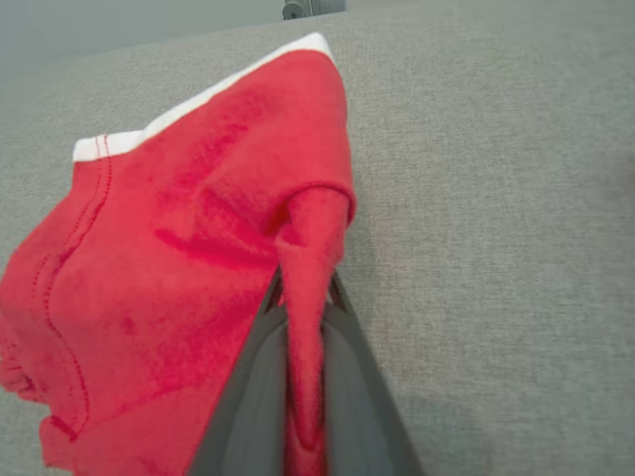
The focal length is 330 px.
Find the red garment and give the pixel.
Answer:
(167,264)

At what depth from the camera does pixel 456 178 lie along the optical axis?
0.551 feet

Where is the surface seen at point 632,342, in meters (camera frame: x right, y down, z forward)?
(0.122, 0.040, 0.130)

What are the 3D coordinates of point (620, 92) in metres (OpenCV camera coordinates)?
(0.164, -0.079, 0.180)

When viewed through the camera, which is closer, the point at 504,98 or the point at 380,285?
the point at 380,285

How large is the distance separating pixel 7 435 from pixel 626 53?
399mm

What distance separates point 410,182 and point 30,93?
345 mm

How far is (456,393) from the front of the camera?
0.425ft

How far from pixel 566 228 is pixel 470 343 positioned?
0.07m

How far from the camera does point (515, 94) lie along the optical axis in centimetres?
18.7

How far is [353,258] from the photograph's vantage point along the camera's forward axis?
15.6 centimetres

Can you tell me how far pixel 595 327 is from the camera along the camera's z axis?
13.3 cm

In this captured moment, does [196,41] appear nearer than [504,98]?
No

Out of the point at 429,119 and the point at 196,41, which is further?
the point at 196,41

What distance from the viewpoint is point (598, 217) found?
0.15m

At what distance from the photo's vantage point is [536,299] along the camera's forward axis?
14.0cm

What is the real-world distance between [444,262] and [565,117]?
0.11 meters

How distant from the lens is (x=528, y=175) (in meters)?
0.16
